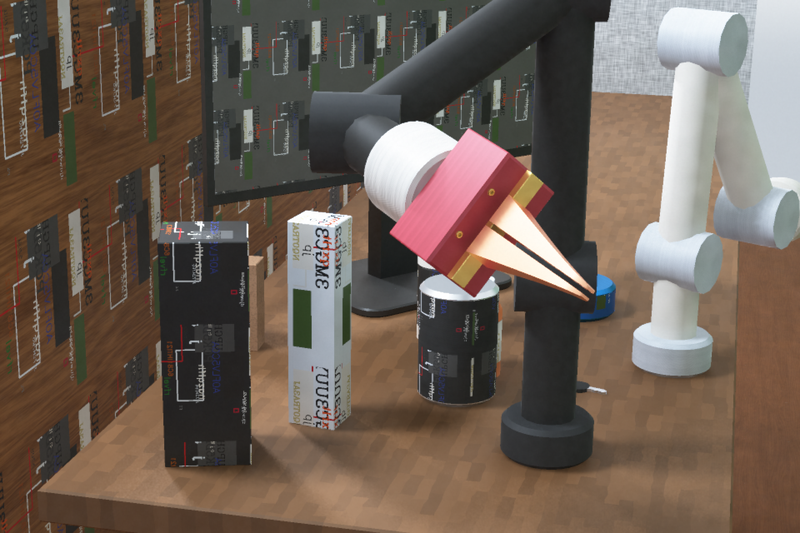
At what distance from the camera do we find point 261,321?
4.910ft

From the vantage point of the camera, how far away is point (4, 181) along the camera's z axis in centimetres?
142.1

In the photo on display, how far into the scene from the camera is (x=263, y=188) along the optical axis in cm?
155.7

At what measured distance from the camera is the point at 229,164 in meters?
1.523

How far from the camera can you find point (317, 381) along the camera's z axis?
1.291 meters

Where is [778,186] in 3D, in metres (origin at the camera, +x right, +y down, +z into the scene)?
(0.393, -0.083, 1.516)

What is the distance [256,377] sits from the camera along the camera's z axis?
142.0cm

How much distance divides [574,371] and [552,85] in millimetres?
243

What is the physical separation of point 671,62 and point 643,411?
1.089 ft

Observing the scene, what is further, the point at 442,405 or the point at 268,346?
the point at 268,346

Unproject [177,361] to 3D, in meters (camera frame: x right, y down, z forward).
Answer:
(-0.181, 0.078, 1.193)

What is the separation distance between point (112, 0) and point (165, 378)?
598 millimetres

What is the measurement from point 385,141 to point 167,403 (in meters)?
0.333

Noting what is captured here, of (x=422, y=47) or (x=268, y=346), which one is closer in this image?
(x=268, y=346)

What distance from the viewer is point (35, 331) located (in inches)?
59.52

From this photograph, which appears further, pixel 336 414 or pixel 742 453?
pixel 742 453

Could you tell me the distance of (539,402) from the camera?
122.6cm
